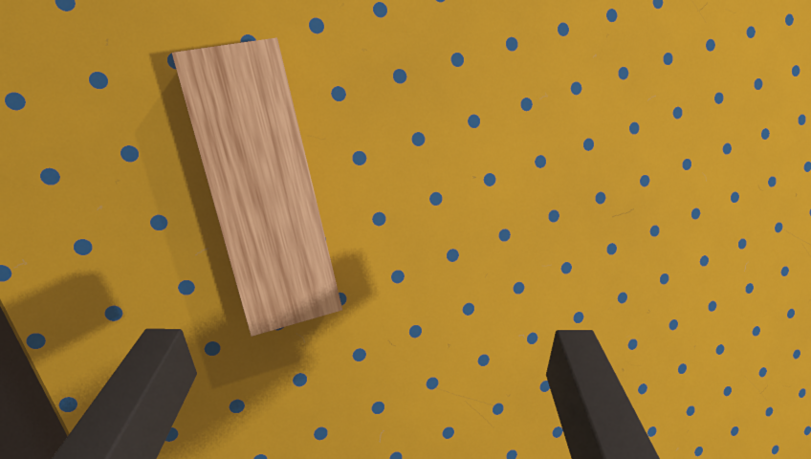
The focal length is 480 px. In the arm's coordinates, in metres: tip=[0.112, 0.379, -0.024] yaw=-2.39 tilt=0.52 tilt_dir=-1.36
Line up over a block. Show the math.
Block: pixel (259, 182)
Where the gripper would land: (333, 288)
Gap right in the picture ≈ -0.026 m
Gap up in the picture ≈ 0.042 m
Picture right, in the arm's axes = (cos(yaw), sin(yaw)) = (cos(-2.39), sin(-2.39)) = (-0.731, -0.683)
Picture up, in the arm's axes = (-sin(yaw), cos(yaw)) = (0.683, -0.731)
Move = gap right * picture right + gap up * picture up = -0.026 * (-0.731, -0.683) + 0.042 * (0.683, -0.731) = (0.048, -0.013) m
New position = tip + move = (0.112, 0.379) + (0.048, -0.013) = (0.160, 0.366) m
Distance to move = sqrt(0.048^2 + (-0.013)^2) = 0.050 m
Lined up already (within 0.02 m)? 0.050 >= 0.02, so no
